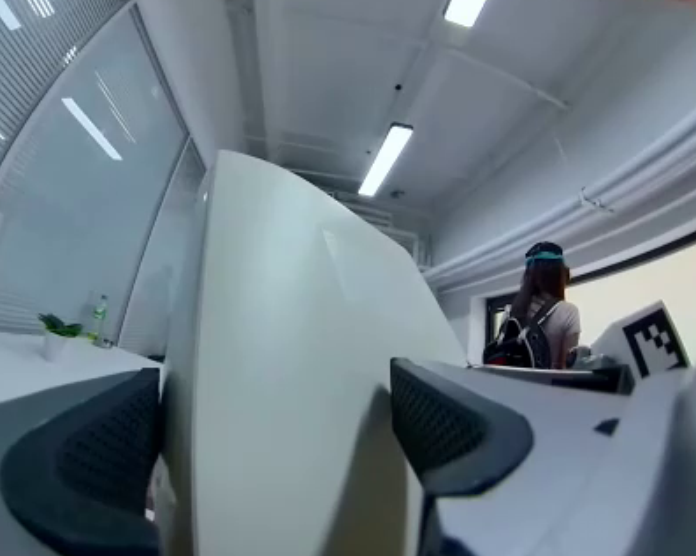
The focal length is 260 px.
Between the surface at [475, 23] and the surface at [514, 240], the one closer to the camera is the surface at [475, 23].
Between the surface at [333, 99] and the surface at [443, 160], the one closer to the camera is the surface at [333, 99].
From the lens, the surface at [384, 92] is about 2.31 m away.
